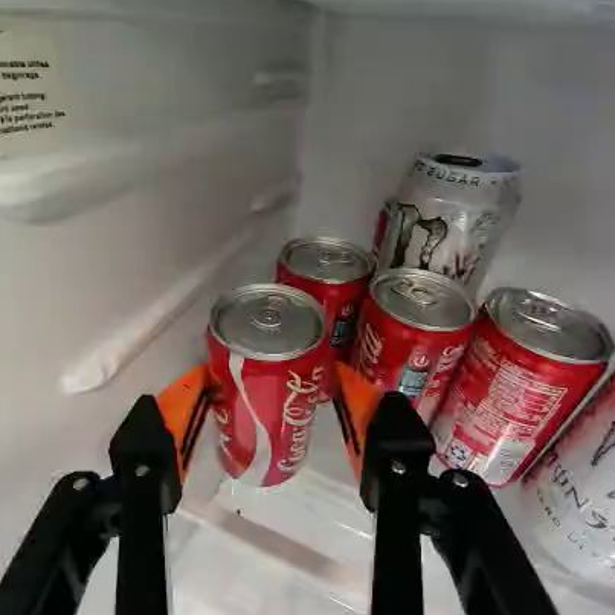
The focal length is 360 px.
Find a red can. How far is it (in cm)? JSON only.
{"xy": [267, 388], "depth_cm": 15.5}
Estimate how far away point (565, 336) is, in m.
0.16
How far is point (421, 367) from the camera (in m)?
0.18
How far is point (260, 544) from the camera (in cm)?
18.3
